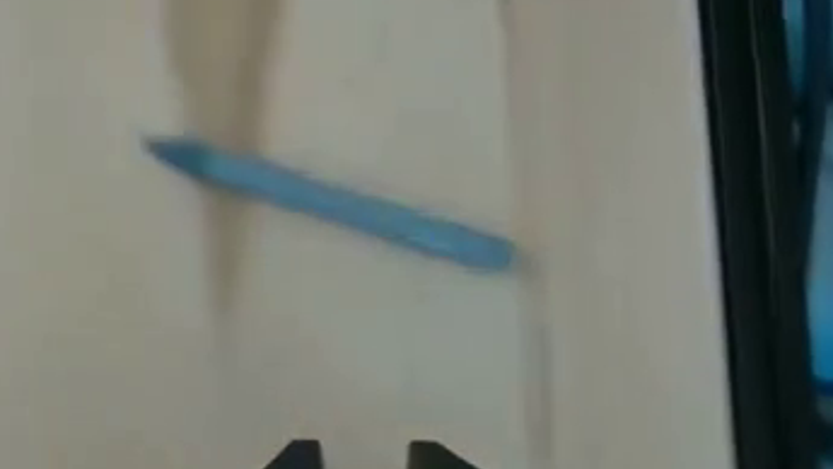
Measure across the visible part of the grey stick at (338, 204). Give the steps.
Physical size ≈ 9.3 cm
Edges: (146, 142), (514, 261)
Size in pixels = √((514 − 146)² + (261 − 142)²) = 387 px
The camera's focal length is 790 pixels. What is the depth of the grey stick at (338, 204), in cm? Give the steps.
Depth = focal length × physical size / size in pixels = 790 × 9.3 / 387 = 19.0 cm
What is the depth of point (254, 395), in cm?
18.5
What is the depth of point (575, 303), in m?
0.191
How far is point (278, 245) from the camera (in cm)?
18.7
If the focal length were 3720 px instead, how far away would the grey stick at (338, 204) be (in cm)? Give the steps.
Depth = focal length × physical size / size in pixels = 3720 × 9.3 / 387 = 89.4 cm
